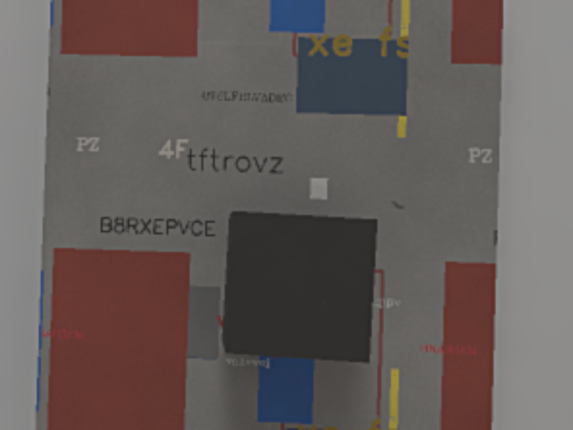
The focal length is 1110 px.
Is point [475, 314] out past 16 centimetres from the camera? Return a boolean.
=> True
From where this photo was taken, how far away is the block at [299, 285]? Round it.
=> 30 centimetres.
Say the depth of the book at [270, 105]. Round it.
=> 34 centimetres.
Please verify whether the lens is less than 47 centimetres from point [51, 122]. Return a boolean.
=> True
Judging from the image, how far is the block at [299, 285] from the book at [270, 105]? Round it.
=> 7 centimetres.
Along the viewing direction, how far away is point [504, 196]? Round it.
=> 37 centimetres.
